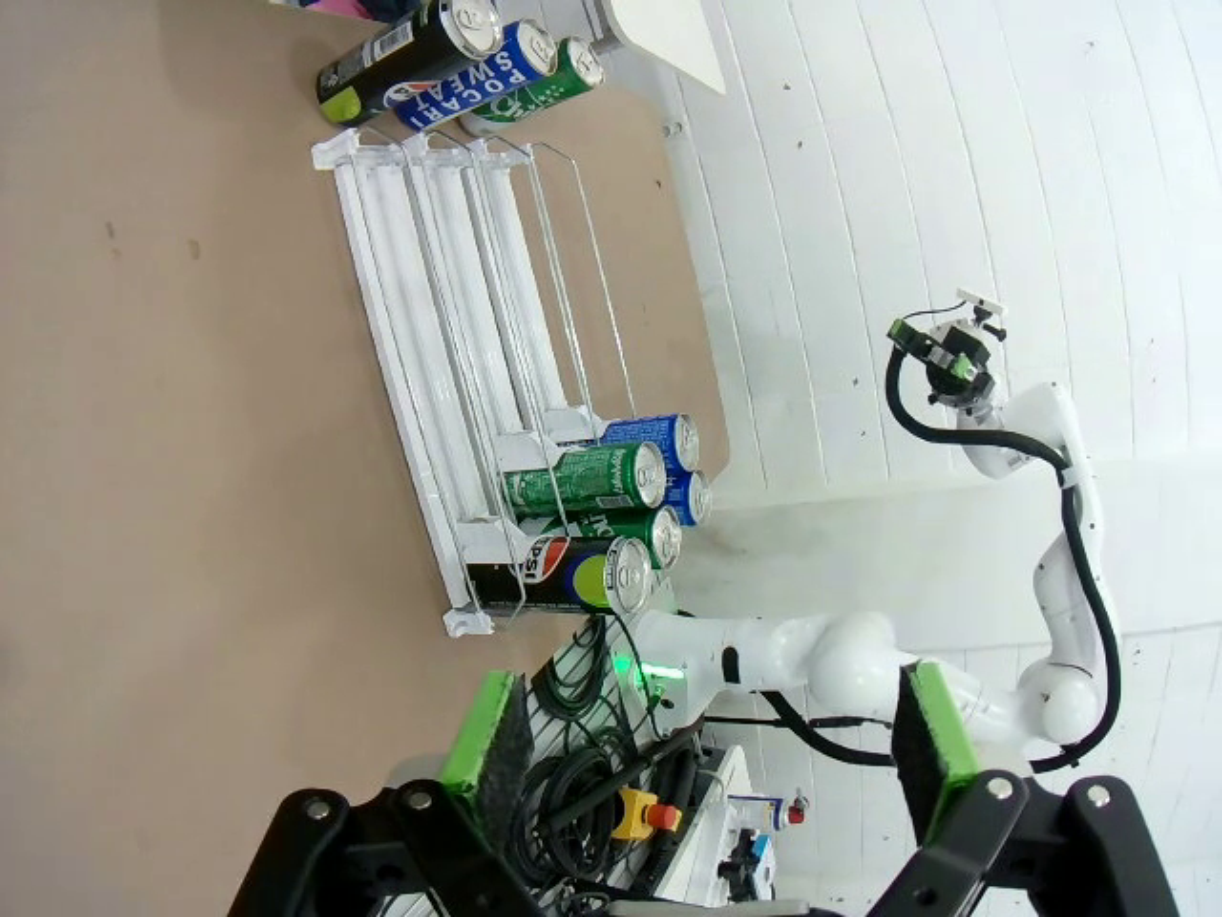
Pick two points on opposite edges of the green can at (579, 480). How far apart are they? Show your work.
Physical span ≈ 13.1 cm
Endpoints: (507, 487), (665, 473)
Apparent span = √((665 - 507)² + (487 - 473)²) = 159 px
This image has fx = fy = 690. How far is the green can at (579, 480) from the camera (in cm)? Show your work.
Depth = focal length · physical span / apparent span = 690 · 13.1 / 159 = 56.8 cm
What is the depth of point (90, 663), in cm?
27.5
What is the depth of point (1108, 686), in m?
0.714
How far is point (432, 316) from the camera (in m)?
0.519
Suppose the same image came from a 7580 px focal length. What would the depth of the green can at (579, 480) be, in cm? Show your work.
Depth = focal length · physical span / apparent span = 7580 · 13.1 / 159 = 624.5 cm
